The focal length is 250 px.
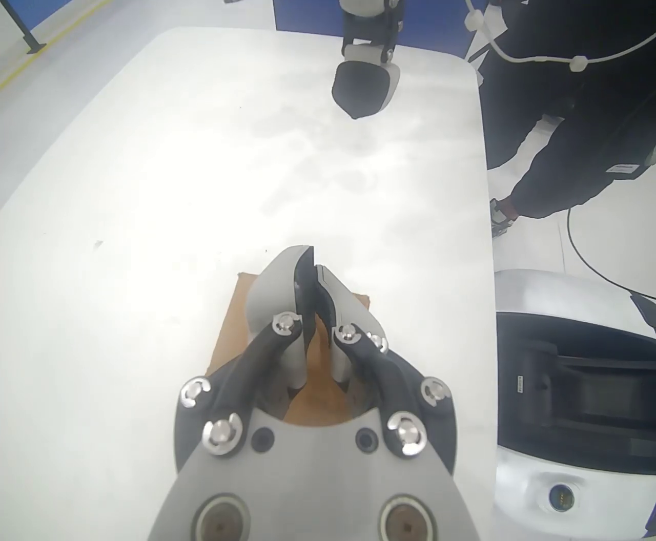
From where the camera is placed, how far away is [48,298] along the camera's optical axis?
0.23 m

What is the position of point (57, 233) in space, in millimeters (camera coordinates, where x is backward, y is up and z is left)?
(-262, 42, 301)

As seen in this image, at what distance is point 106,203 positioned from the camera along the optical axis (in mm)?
278

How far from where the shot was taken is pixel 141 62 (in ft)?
1.29

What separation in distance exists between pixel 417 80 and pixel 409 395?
460 millimetres

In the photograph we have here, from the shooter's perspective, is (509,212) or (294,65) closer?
(294,65)

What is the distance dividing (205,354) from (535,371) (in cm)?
77.0

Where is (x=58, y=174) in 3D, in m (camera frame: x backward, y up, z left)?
(-0.296, 0.126, 0.342)

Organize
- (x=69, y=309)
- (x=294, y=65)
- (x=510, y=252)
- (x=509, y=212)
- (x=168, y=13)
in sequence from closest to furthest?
1. (x=69, y=309)
2. (x=294, y=65)
3. (x=509, y=212)
4. (x=510, y=252)
5. (x=168, y=13)

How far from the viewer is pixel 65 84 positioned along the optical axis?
5.071 ft

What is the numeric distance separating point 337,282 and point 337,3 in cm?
60.2

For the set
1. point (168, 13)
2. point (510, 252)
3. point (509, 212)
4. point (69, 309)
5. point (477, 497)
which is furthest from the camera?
point (168, 13)

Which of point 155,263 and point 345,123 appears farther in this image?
point 345,123

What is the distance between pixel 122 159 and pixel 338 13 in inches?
19.10

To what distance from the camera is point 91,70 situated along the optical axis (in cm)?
160.6

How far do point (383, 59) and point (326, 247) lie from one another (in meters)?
0.16

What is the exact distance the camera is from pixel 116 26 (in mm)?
1917

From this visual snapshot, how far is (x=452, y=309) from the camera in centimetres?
22.9

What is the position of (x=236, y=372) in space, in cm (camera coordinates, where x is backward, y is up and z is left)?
(-7.3, -3.1, 2.5)

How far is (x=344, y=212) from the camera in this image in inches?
10.63

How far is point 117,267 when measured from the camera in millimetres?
246

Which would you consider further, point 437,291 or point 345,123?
point 345,123

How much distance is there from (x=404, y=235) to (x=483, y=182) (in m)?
0.13
